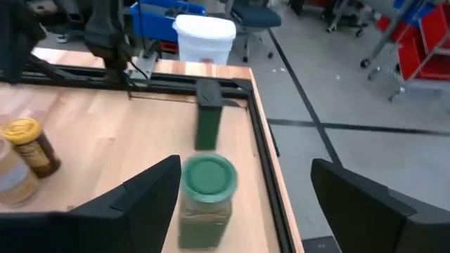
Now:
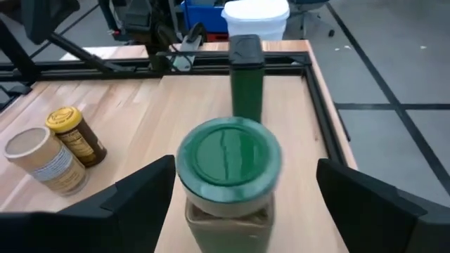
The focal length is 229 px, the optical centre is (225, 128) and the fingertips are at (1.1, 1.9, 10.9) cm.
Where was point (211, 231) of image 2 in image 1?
[192, 222]
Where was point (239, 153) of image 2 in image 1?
[215, 175]
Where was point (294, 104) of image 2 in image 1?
[238, 127]
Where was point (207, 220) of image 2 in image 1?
[193, 215]
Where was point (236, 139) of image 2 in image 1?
[213, 167]
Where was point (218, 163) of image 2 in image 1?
[204, 181]
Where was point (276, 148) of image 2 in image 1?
[235, 172]
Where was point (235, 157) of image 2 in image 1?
[212, 177]
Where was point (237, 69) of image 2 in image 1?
[203, 109]
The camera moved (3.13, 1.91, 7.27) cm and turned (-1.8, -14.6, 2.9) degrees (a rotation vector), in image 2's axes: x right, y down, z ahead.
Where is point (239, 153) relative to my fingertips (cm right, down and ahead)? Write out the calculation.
Match in image 1: (215, 175)
Lens distortion: small
Without the rotation = (215, 175) rotated by (1.8, 14.6, -2.9) degrees = (276, 167)
Parallax in x = 276 - 239 = 37 px
Pixels from centre = 276 - 225 = 51 px
Depth = (focal length × move right - pixels from centre × move ahead) / parallax = (229 × 3.13 - 51 × 7.27) / 37 = (716.77 - 370.77) / 37 = 346 / 37 = 9.4 cm
Right of the camera = (x - centre x) × depth / focal length = (239 - 225) × 9.4 / 229 = 0.6 cm
Down from the camera = (y - centre y) × depth / focal length = (153 - 128) × 9.4 / 229 = 1.0 cm
From the fingertips = (right, down, depth) - fingertips = (0.6, 1.0, 9.4) - (1.1, 1.9, 10.9) = (-0.5, -0.9, -1.5) cm
If I closed now, would that point be between the fingertips? maybe
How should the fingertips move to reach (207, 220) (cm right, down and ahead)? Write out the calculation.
Match in image 1: (193, 215)
Lens distortion: small
Without the rotation = (193, 215) rotated by (1.8, 14.6, -2.9) degrees = (256, 207)
Parallax in x = 256 - 207 = 49 px
Pixels from centre = 256 - 225 = 31 px
Depth = (focal length × move right - pixels from centre × move ahead) / parallax = (229 × 3.13 - 31 × 7.27) / 49 = (716.77 - 225.37) / 49 = 491.4 / 49 = 10.0 cm
Right of the camera = (x - centre x) × depth / focal length = (207 - 225) × 10.0 / 229 = -0.8 cm
Down from the camera = (y - centre y) × depth / focal length = (220 - 128) × 10.0 / 229 = 4.0 cm
From the fingertips = (right, down, depth) - fingertips = (-0.8, 4.0, 10.0) - (1.1, 1.9, 10.9) = (-1.9, 2.1, -0.9) cm
If I closed now, would that point be between the fingertips? maybe
